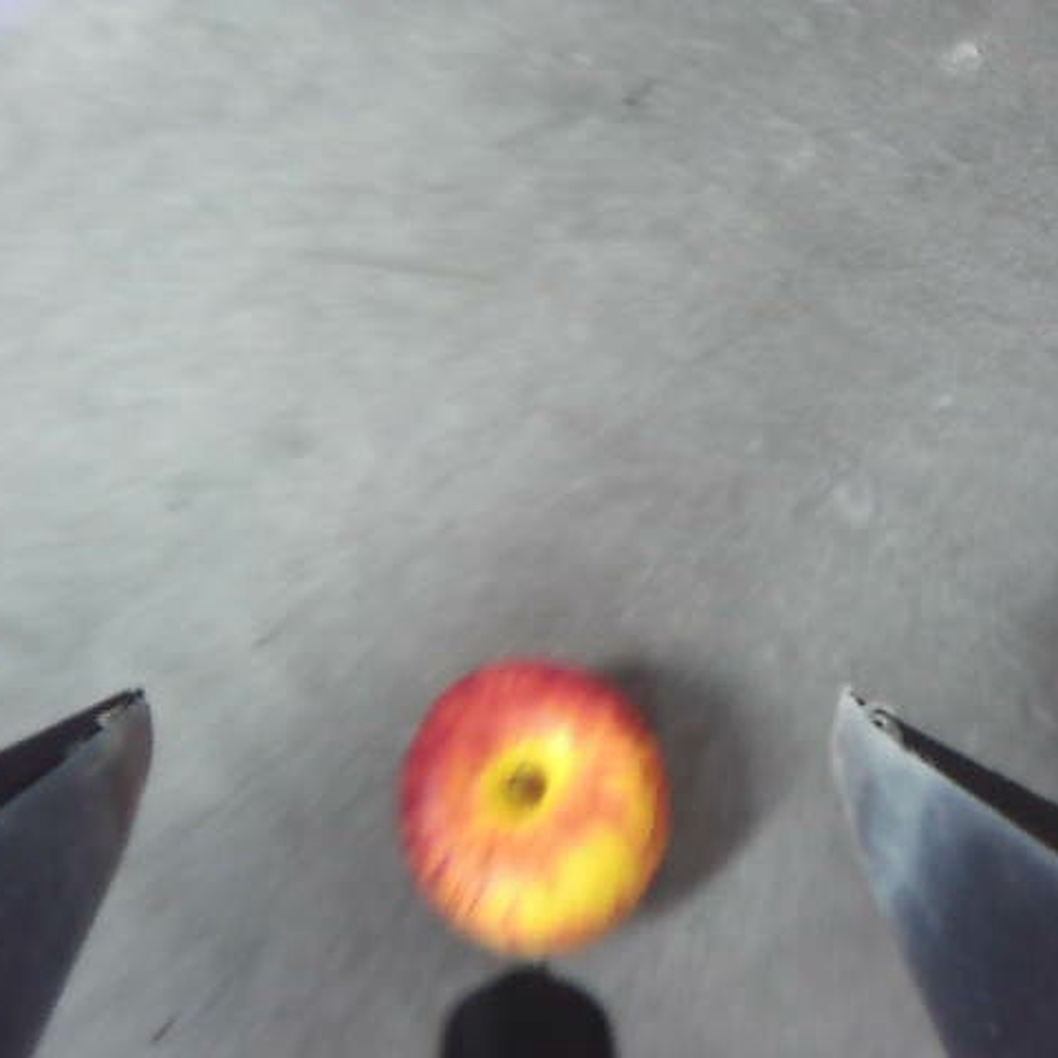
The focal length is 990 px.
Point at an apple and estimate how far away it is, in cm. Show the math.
Location: (534, 792)
Endpoints: (469, 935), (598, 676)
Apparent span = sqrt((598 - 469)**2 + (935 - 676)**2) = 289 px
Real span ~ 7.0 cm
Distance = focal length * real span / apparent span = 990 * 7.0 / 289 = 24.0 cm
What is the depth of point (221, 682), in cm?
34.6
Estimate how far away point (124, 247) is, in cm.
43.9
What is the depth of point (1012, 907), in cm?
9.7
